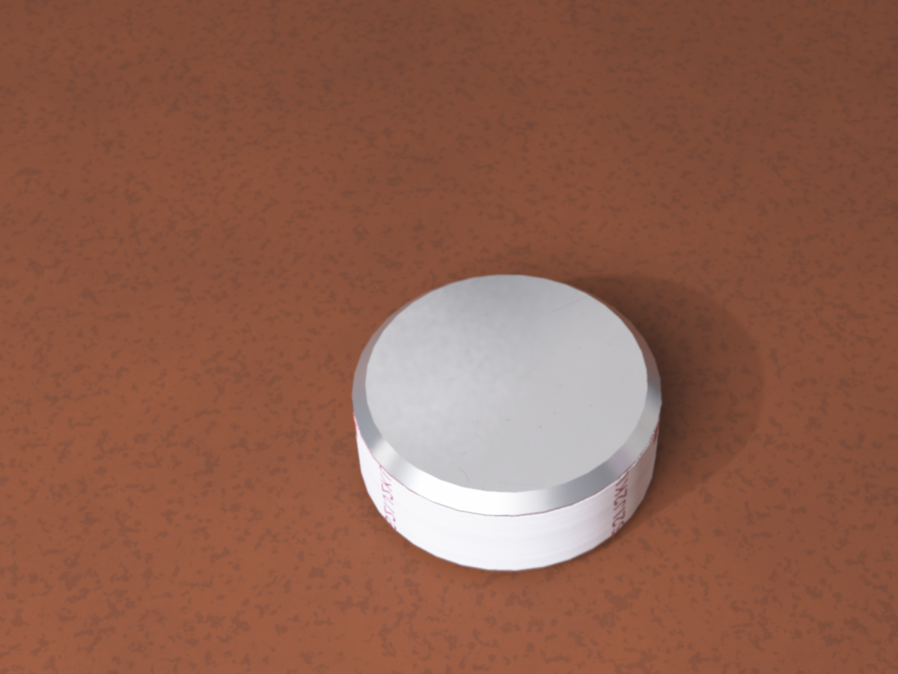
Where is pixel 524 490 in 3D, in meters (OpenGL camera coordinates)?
(0.019, -0.039, -0.386)

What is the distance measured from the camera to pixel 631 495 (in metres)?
0.407

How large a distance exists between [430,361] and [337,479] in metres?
0.047

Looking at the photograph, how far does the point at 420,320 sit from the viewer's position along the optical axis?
0.426 metres

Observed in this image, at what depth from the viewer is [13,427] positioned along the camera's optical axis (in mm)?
450

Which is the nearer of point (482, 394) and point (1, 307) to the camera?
point (482, 394)

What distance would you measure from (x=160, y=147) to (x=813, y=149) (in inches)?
8.98

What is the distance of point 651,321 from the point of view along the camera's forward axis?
46.9 cm

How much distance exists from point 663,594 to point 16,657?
6.83 inches

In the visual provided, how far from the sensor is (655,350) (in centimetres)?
46.1

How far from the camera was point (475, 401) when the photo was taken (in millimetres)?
406

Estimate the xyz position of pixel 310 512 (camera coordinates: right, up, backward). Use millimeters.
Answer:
(-39, -50, -426)

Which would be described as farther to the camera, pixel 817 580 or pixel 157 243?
pixel 157 243

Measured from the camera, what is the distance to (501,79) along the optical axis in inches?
21.60

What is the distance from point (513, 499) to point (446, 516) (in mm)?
19

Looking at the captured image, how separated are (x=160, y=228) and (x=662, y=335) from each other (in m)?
0.171

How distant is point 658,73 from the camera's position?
21.55 inches

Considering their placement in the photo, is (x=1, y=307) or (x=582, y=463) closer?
(x=582, y=463)

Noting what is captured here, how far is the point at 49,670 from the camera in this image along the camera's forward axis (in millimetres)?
396

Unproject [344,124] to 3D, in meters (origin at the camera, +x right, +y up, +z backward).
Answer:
(-0.037, 0.076, -0.535)

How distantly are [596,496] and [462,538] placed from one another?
0.122 feet
